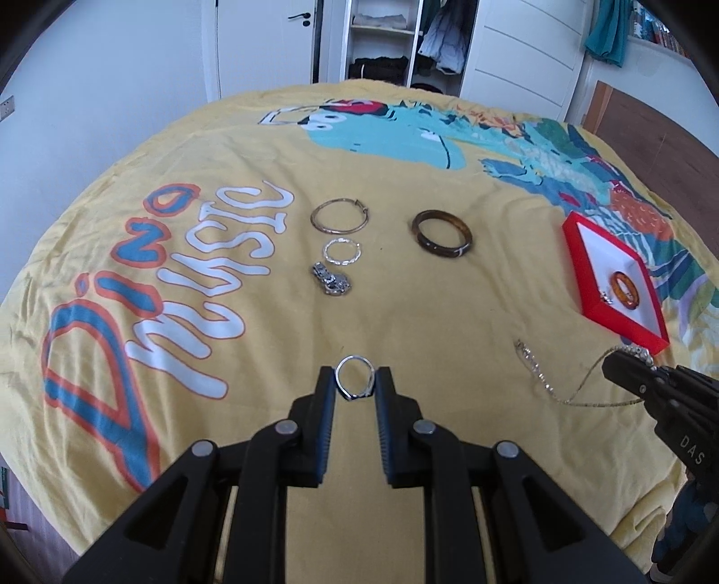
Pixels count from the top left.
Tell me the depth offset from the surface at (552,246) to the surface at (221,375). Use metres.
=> about -0.146m
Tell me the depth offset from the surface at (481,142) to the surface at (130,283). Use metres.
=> about -0.338m
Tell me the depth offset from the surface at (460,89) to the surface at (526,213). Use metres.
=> about -0.744m
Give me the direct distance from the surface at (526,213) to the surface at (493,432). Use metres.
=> about 0.356m
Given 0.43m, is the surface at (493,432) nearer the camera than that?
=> yes
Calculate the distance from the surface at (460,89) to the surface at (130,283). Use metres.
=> about 1.682m
